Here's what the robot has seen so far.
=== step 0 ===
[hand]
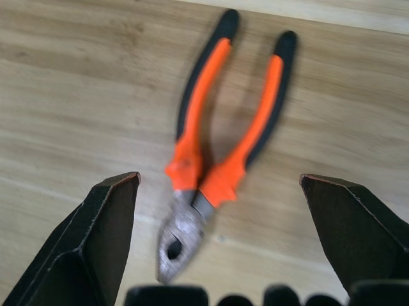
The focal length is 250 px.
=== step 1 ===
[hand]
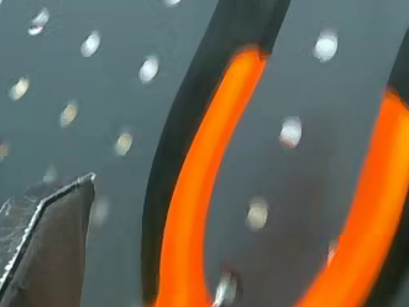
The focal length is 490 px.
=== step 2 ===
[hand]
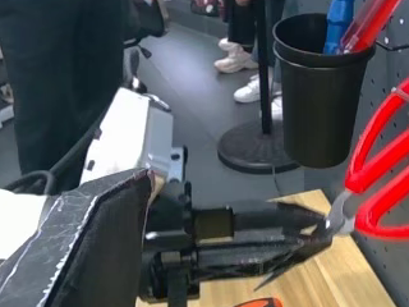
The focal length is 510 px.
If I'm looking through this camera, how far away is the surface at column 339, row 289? Approx. 51.5 cm.
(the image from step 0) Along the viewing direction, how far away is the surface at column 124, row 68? Approx. 16.5 cm.
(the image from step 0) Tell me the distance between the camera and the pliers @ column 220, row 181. Approx. 14.6 cm.
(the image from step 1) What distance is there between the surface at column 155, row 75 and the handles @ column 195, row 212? Approx. 6.9 cm.
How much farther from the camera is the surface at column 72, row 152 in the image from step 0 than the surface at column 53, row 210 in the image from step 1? 8.7 cm.
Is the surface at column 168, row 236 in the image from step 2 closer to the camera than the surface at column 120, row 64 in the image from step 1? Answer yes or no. No.
